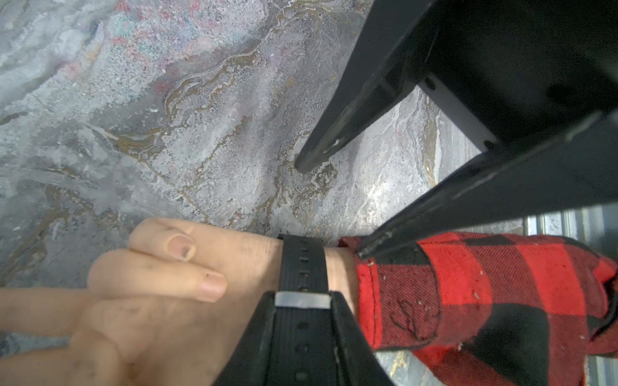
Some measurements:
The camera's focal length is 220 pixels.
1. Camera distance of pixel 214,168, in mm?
~156 millimetres.
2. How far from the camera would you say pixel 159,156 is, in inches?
~5.9 inches.
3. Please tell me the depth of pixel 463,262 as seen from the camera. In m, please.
~0.119 metres.
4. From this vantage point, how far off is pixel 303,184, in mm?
~166 millimetres.
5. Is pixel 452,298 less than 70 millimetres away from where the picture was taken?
No.
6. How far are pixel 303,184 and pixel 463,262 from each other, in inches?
~4.3 inches.
